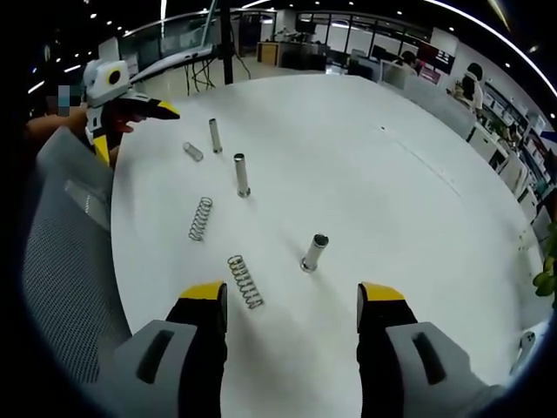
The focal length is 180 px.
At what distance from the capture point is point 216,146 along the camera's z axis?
270 mm

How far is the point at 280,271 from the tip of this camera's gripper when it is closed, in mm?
45

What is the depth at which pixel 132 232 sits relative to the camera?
17.8 cm

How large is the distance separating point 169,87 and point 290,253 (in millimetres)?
3876

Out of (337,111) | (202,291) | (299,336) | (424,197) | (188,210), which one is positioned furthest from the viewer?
(337,111)

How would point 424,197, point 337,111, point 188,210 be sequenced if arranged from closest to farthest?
point 188,210, point 424,197, point 337,111

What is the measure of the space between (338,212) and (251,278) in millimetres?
124

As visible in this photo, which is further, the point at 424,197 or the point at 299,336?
the point at 424,197

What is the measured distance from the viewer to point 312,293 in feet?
0.52

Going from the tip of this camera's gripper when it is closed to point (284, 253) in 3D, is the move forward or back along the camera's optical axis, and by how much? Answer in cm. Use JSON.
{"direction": "forward", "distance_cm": 5.6}

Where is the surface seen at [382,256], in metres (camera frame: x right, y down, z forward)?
(0.109, 0.056, 0.183)

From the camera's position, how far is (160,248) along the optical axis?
0.563 ft

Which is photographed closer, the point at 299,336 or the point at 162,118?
the point at 299,336

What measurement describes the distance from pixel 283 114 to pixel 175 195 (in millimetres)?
283

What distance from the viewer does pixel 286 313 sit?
145mm

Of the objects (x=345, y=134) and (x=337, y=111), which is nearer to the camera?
(x=345, y=134)

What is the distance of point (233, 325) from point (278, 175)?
19.0cm

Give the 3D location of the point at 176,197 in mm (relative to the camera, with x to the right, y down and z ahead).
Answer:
(-146, -13, 217)

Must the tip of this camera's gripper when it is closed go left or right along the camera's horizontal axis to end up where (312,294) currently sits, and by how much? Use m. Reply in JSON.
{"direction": "right", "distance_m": 0.021}

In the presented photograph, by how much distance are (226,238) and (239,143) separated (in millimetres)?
178

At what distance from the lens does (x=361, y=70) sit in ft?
10.32

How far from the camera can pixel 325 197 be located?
230 millimetres

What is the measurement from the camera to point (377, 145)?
1.068 ft

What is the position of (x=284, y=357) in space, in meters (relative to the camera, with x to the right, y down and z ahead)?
(-0.001, 0.128, 0.119)

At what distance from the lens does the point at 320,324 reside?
14.0 centimetres

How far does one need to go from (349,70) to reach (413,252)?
4.83 m

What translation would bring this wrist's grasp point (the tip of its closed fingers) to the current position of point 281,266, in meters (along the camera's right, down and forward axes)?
(-0.008, -0.005, 0.048)
